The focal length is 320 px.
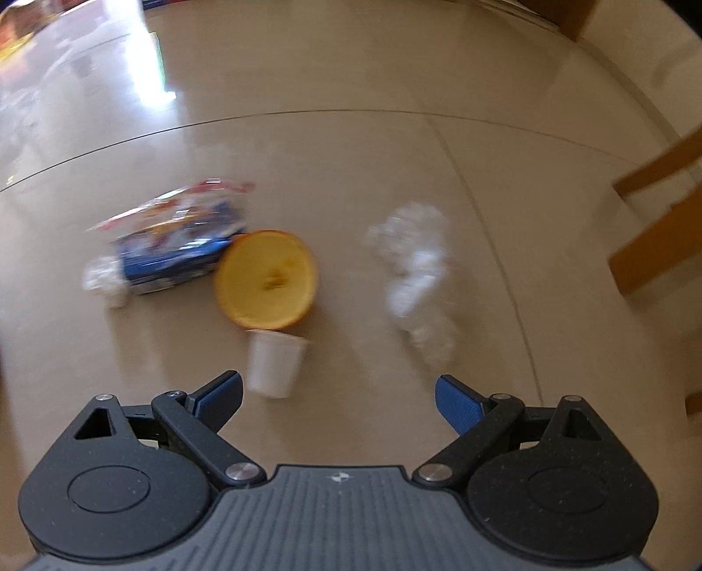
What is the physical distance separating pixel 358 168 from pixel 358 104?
127mm

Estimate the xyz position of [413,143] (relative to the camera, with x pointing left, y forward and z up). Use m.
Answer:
(-0.089, 0.354, 0.188)

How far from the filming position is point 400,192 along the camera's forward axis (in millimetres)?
319

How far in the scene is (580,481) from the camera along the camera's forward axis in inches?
1.73

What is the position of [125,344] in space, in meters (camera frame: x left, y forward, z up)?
(0.177, 0.227, -0.036)

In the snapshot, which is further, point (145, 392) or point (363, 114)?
point (363, 114)

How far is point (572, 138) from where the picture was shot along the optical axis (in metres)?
0.456

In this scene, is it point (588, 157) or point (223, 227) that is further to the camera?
point (588, 157)

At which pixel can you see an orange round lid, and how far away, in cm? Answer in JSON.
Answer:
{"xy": [266, 279], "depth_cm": 24.6}

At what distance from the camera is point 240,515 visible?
45mm

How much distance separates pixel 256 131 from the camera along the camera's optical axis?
0.332 meters

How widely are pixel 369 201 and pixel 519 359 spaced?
20.9 centimetres

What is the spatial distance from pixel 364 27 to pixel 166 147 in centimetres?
50.3

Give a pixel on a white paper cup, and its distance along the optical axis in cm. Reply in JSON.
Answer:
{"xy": [274, 367], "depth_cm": 21.9}

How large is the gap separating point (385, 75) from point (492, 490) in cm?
53.2

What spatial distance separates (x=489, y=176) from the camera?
354 mm

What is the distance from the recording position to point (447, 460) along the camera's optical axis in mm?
61

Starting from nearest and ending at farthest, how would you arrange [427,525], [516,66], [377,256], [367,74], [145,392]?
[427,525], [145,392], [377,256], [367,74], [516,66]

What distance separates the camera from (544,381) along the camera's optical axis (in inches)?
10.31
